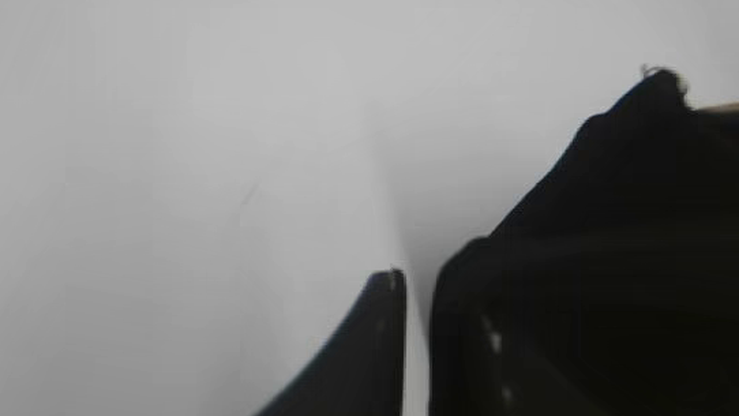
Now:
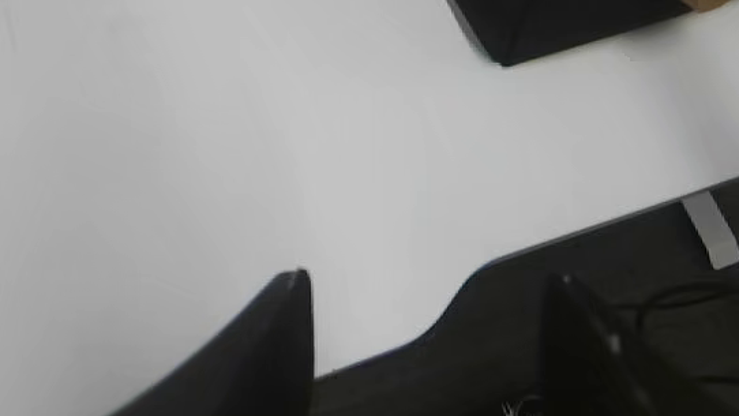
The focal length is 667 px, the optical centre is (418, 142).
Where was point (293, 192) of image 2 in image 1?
out of view
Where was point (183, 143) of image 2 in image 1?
out of view
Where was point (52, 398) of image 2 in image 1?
out of view
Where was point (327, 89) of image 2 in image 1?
out of view
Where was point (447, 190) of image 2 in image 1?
out of view
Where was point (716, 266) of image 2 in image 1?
out of view
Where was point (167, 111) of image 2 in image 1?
out of view
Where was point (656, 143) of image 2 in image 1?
out of view
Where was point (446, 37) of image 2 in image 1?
out of view
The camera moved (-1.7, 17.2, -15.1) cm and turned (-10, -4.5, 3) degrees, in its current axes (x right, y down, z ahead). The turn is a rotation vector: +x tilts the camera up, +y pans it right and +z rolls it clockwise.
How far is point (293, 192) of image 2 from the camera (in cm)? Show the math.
Match in image 1: out of view, so can't triangulate
Depth by eye ≈ 36.3 cm
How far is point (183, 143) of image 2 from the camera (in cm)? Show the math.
Match in image 1: out of view, so can't triangulate
Depth by eye ≈ 36.5 cm
